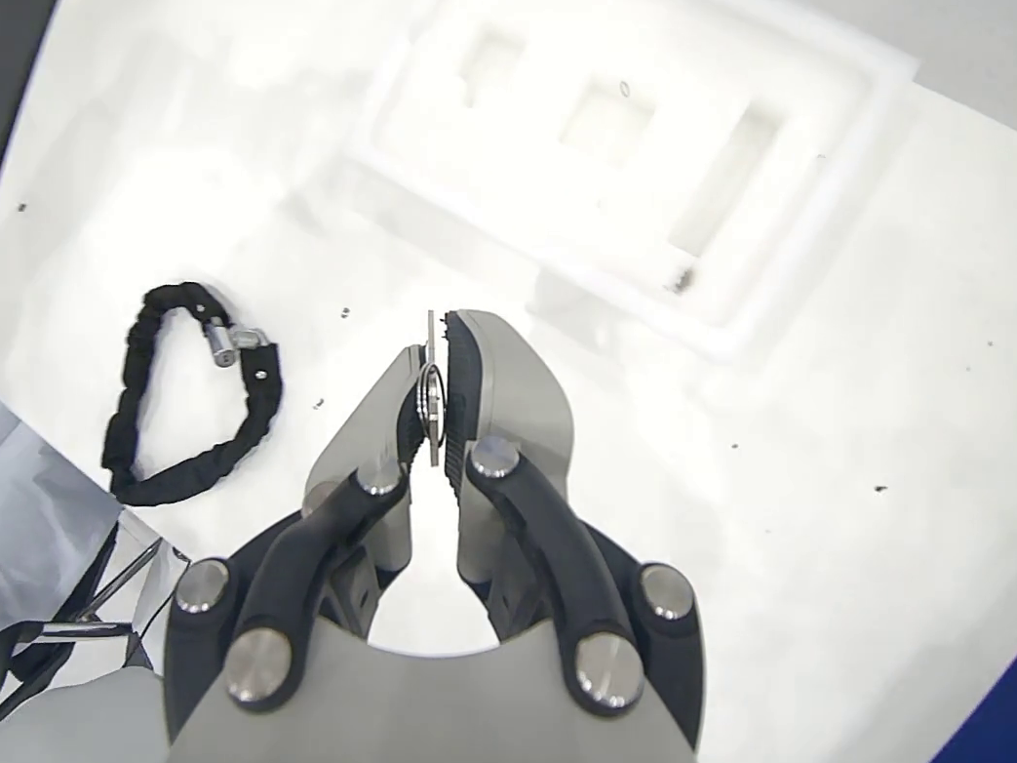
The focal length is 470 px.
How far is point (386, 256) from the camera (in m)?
0.372
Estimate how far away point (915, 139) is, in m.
0.267
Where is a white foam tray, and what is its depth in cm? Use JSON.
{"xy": [659, 129], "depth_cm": 28.5}
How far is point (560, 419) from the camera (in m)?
0.099
